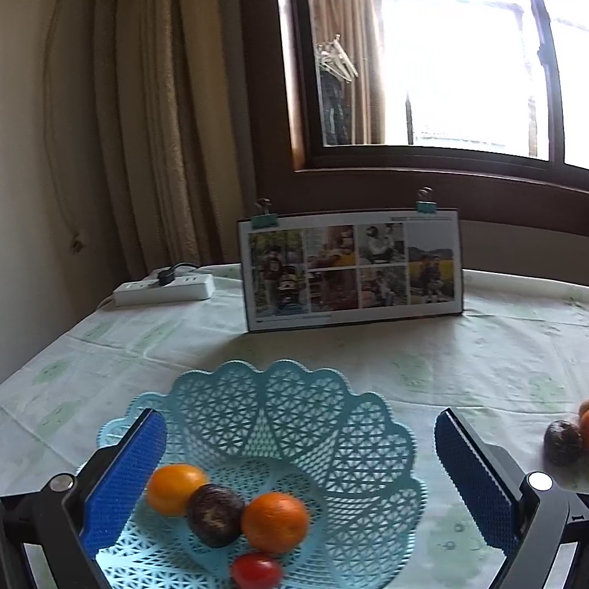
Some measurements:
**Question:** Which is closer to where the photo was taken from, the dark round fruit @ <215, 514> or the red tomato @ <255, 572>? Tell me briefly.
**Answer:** Closer: the red tomato

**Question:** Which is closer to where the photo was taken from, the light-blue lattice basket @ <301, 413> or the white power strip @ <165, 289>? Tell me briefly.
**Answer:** Closer: the light-blue lattice basket

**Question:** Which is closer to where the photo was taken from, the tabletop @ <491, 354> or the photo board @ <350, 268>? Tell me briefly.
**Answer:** Closer: the tabletop

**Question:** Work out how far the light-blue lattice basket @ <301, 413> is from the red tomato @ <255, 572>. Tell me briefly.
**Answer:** 13.5 cm

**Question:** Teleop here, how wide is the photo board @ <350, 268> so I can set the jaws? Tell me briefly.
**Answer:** About 14.2 cm across.

